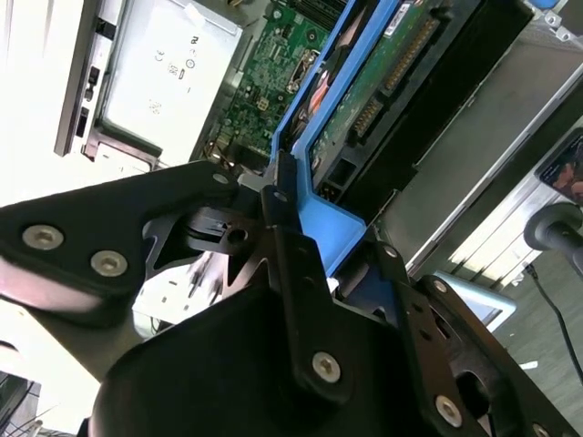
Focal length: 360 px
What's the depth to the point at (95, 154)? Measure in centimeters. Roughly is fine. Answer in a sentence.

The z-distance from the camera to the point at (95, 154) is 30cm.

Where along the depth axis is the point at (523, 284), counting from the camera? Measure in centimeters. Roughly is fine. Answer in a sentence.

Seen from the camera, the point at (523, 284) lies at a depth of 170cm.

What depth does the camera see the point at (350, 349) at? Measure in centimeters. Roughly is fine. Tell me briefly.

The point at (350, 349) is at a depth of 7cm.

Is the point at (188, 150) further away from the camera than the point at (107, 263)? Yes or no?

yes

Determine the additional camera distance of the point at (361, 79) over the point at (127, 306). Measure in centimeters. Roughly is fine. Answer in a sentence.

The depth offset of the point at (361, 79) relative to the point at (127, 306) is 6cm.

